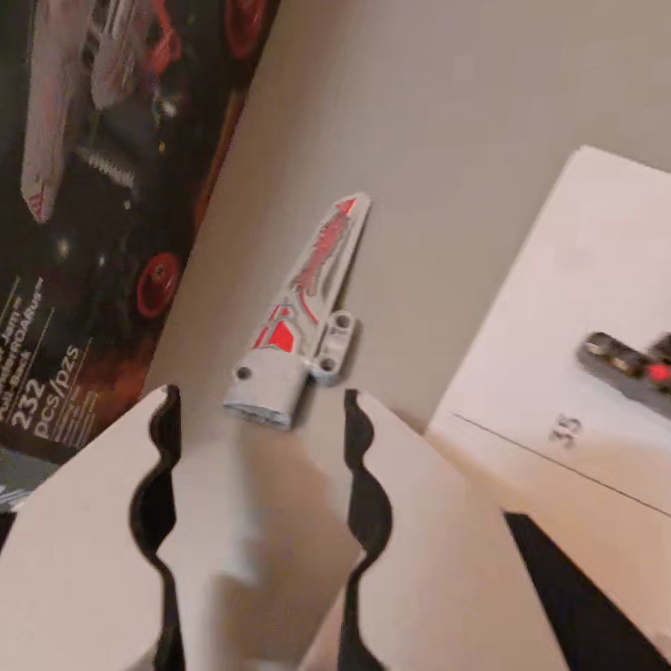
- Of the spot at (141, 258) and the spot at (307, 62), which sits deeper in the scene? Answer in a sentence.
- Looking at the spot at (141, 258) and the spot at (307, 62), the one further back is the spot at (307, 62).
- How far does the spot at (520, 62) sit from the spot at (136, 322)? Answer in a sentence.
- A string stretched from the spot at (136, 322) to the spot at (520, 62) would measure 16.0 centimetres.
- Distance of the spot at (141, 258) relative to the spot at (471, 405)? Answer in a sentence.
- The real-world distance between the spot at (471, 405) and the spot at (141, 258) is approximately 11.0 centimetres.
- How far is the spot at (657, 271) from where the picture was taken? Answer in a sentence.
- Measured from the camera, the spot at (657, 271) is 19.9 centimetres away.
